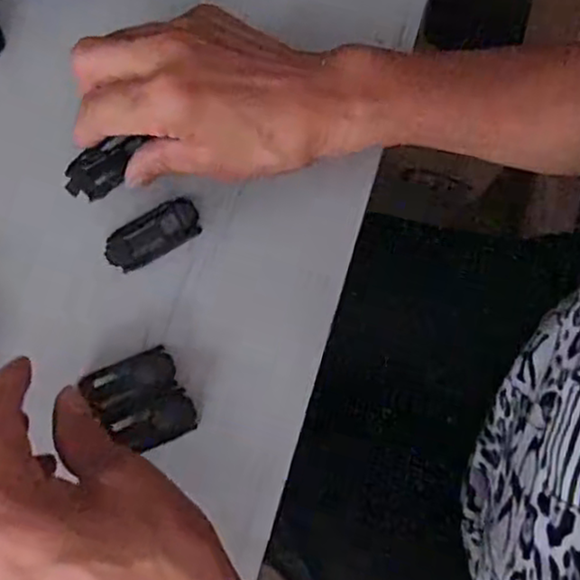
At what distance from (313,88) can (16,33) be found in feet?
0.59

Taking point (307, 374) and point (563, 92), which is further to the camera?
point (307, 374)

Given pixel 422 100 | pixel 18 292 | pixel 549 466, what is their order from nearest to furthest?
1. pixel 549 466
2. pixel 422 100
3. pixel 18 292

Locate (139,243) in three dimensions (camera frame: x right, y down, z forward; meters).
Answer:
(-0.078, -0.024, 0.344)

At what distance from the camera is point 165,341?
346 millimetres

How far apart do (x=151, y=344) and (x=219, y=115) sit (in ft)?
0.41

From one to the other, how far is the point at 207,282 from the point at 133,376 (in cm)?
5.9

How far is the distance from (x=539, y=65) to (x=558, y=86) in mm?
15

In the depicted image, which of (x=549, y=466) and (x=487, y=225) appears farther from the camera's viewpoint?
(x=487, y=225)

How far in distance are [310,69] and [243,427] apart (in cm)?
17.6

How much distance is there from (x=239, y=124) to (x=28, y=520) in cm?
16.9

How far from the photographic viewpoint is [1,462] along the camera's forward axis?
23.4cm

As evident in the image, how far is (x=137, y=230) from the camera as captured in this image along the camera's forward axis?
0.34 metres

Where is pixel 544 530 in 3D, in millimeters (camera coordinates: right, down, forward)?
(90, 85, 268)

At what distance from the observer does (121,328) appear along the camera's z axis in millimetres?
343

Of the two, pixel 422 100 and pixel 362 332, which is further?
pixel 362 332

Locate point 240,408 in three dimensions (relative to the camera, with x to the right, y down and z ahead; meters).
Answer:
(-0.026, 0.058, 0.350)

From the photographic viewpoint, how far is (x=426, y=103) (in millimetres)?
307

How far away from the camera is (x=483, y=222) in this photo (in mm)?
511

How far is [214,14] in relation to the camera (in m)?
0.29

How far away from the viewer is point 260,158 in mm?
298

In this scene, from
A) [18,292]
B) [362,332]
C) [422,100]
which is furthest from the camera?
[362,332]

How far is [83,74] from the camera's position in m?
0.29
